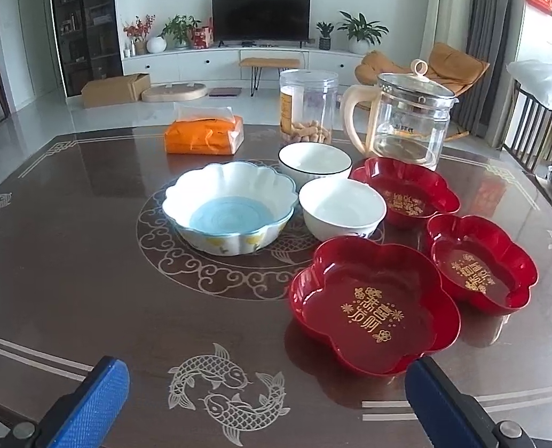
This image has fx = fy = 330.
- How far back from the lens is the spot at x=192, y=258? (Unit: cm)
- That's 39.8 centimeters.
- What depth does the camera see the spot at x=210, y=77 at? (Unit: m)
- Its depth is about 2.736 meters.
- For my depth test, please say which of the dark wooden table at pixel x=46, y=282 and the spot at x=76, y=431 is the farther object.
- It's the dark wooden table at pixel x=46, y=282.
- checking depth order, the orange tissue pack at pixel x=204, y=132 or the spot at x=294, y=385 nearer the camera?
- The nearer one is the spot at x=294, y=385.
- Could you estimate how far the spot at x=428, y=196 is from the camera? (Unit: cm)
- It's roughly 52.0 centimeters from the lens.
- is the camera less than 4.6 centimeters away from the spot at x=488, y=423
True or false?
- False.
